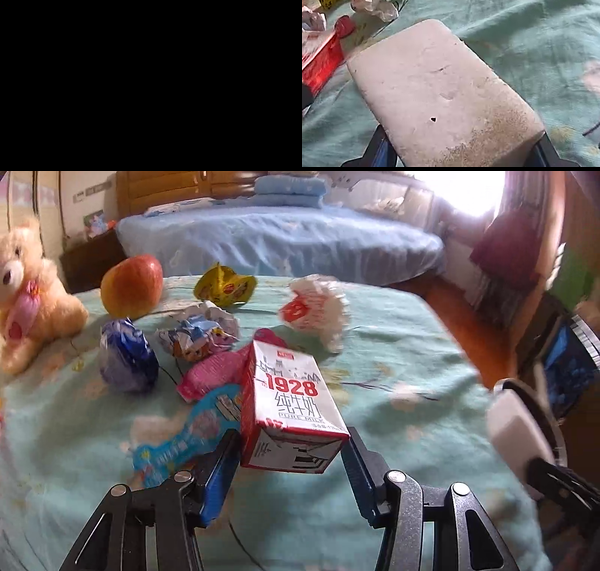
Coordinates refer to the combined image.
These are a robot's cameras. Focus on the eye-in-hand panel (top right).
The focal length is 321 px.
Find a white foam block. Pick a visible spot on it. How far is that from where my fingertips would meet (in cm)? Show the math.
Where the fingertips would meet: at (460, 138), depth ≈ 12.9 cm
White foam block: at (446, 104), depth ≈ 11.2 cm
Ahead = object depth − fingertip depth = 11.2 − 12.9 = -1.7 cm
Right of the fingertips ≈ -0.5 cm
Down from the fingertips ≈ -1.7 cm
Total distance = √(ahead² + right² + down²) = √((-1.7)² + (-0.5)² + (-1.7)²) = 2.5 cm
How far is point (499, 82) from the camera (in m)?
0.116
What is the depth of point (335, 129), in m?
0.224
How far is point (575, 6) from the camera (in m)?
0.202
